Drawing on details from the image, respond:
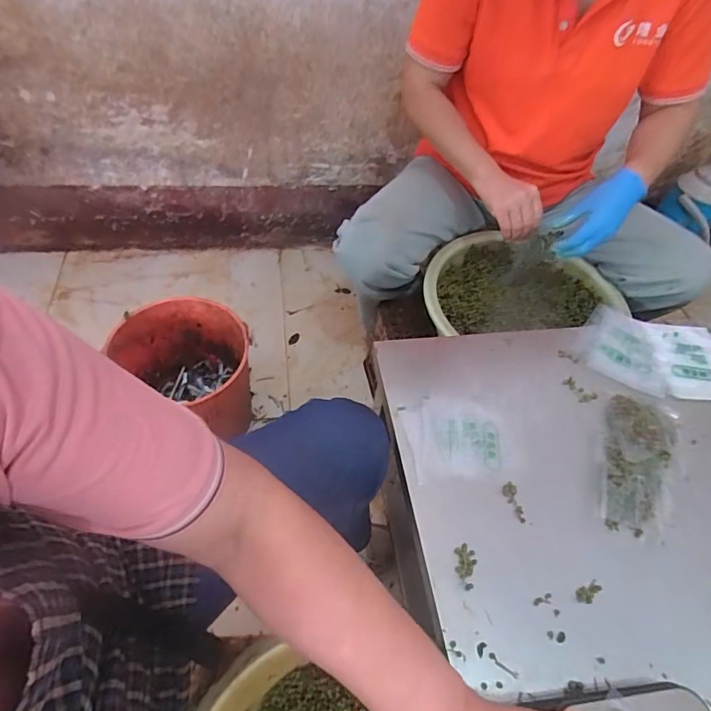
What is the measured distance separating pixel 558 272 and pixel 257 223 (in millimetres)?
896

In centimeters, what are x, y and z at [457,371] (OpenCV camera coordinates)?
(14.6, 2.2, 66.5)

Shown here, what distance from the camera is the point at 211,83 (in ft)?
3.553

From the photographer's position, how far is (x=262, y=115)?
3.775 ft

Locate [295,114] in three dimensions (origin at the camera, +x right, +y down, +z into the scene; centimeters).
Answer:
(-15.0, -60.6, 117.2)

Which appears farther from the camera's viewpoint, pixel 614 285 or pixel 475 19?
pixel 614 285

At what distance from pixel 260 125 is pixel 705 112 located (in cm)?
135.1

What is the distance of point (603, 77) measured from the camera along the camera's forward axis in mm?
805

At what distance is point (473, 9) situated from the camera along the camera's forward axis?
77.8 centimetres

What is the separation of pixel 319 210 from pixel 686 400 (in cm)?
110.6

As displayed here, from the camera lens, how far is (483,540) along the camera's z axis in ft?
1.729

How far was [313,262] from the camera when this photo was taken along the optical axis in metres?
1.479

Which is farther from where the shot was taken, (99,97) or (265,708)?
(99,97)

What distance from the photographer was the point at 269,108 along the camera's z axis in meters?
1.141

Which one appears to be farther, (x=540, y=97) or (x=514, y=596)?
(x=540, y=97)

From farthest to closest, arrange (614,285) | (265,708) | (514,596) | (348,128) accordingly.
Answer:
(348,128), (614,285), (265,708), (514,596)

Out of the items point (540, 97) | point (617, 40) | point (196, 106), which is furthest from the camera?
point (196, 106)

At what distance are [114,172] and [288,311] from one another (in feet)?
1.918

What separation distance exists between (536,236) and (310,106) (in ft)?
2.181

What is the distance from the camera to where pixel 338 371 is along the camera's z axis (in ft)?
4.002

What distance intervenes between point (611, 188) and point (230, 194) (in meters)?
0.979

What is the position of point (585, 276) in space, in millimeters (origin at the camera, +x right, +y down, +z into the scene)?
(495, -170, 1004)

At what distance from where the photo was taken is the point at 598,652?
18.71 inches
